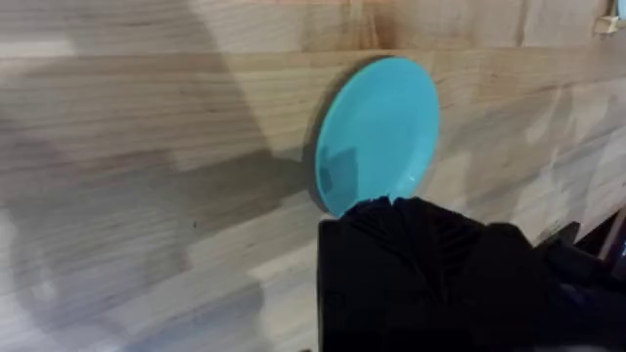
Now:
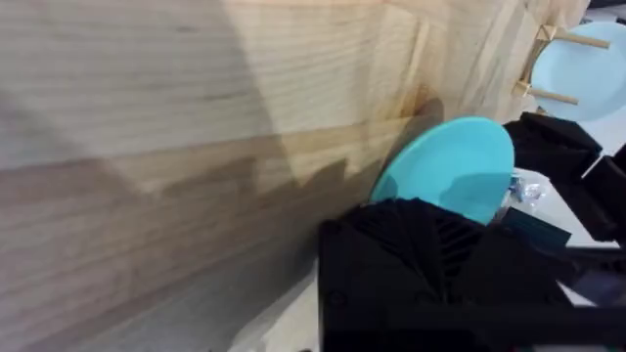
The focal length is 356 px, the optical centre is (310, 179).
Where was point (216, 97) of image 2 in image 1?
[138, 23]
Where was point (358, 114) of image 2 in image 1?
[293, 43]
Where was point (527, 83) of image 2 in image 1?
[614, 16]
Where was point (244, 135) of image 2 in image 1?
[170, 51]
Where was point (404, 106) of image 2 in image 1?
[360, 39]
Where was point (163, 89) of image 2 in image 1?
[98, 17]
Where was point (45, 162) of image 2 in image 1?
[37, 55]
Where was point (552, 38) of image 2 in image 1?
out of view
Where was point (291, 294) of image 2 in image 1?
[272, 200]
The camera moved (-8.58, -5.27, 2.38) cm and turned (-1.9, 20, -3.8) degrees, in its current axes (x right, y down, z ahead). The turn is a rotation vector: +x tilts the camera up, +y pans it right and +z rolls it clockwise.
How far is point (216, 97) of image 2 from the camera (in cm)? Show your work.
In image 1: (138, 23)
Lens distortion: small
With the camera's turn undone = (138, 23) rotated by (1.9, -20, 3.8) degrees = (-45, -58)
Disparity in x = -45 - 216 = -261 px
Pixels from centre = -45 - 310 = -355 px
Depth = (focal length * move right - pixels from centre * move ahead) / disparity = (356 * (-8.58) - (-355) * 2.38) / (-261) = (-3054.48 - (-844.9)) / (-261) = -2209.58 / (-261) = 8.5 cm
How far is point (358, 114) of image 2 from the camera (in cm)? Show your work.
In image 1: (293, 43)
Lens distortion: small
With the camera's turn undone = (293, 43) rotated by (1.9, -20, 3.8) degrees = (171, 13)
Disparity in x = 171 - 358 = -187 px
Pixels from centre = 171 - 310 = -139 px
Depth = (focal length * move right - pixels from centre * move ahead) / disparity = (356 * (-8.58) - (-139) * 2.38) / (-187) = (-3054.48 - (-330.82)) / (-187) = -2723.66 / (-187) = 14.6 cm
